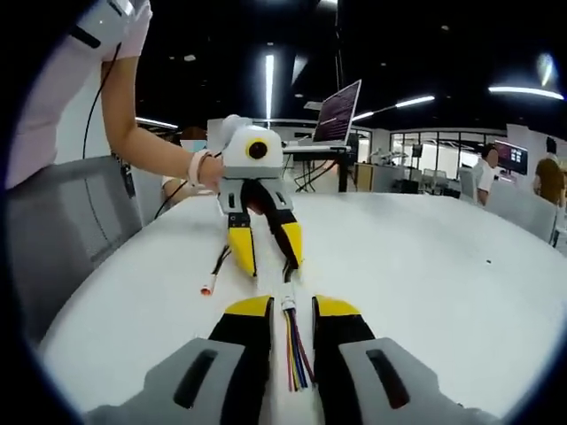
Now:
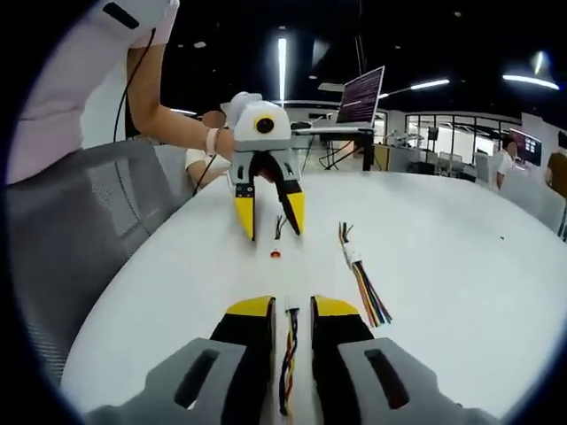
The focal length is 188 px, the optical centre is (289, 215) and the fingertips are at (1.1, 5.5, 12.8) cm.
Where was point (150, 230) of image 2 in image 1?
[119, 243]
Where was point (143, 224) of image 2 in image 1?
[110, 240]
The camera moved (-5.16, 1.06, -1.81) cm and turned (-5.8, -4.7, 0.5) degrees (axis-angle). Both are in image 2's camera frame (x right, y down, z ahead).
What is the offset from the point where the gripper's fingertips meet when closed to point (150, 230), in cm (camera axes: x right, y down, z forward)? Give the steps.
Same point in image 1: (119, 243)
Lens distortion: too large to triangulate
Estimated depth ≈ 23.9 cm
Right of the camera ≈ -22.4 cm
Down from the camera ≈ 2.4 cm
From the fingertips = (right, down, depth) − fingertips = (-22.4, 2.4, 23.9) − (1.1, 5.5, 12.8) = (-23.5, -3.1, 11.1) cm
Between the fingers? no
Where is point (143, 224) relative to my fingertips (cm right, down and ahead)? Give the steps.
Same point in image 1: (110, 240)
Lens distortion: too large to triangulate
Estimated depth ≈ 22.8 cm
Right of the camera ≈ -23.1 cm
Down from the camera ≈ 1.4 cm
From the fingertips = (right, down, depth) − fingertips = (-23.1, 1.4, 22.8) − (1.1, 5.5, 12.8) = (-24.2, -4.1, 10.0) cm
Between the fingers? no
